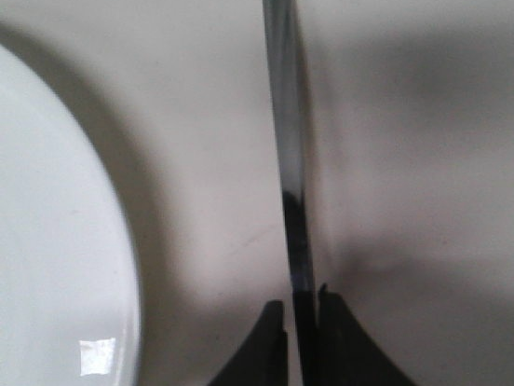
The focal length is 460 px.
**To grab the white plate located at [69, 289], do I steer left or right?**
left

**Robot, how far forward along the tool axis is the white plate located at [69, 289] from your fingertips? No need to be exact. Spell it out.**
twenty-two millimetres

